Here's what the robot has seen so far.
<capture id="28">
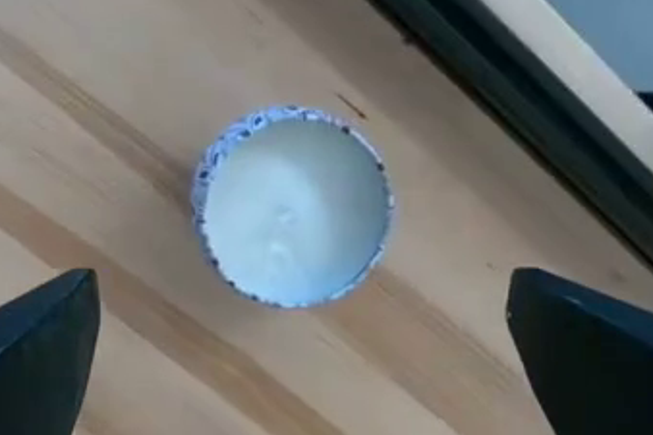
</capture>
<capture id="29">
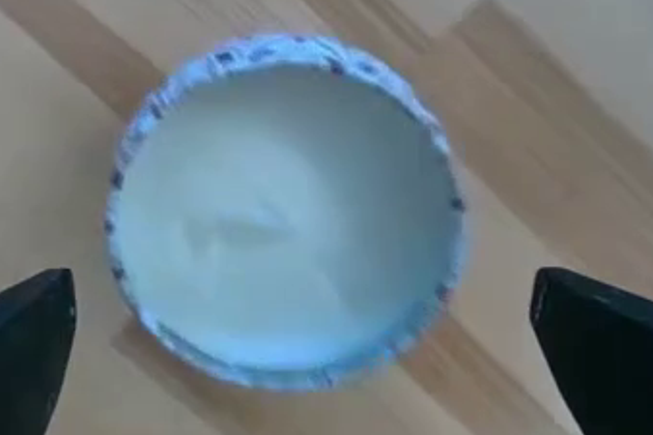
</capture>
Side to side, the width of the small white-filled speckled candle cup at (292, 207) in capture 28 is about 6cm.
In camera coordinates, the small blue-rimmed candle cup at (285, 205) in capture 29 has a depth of 11cm.
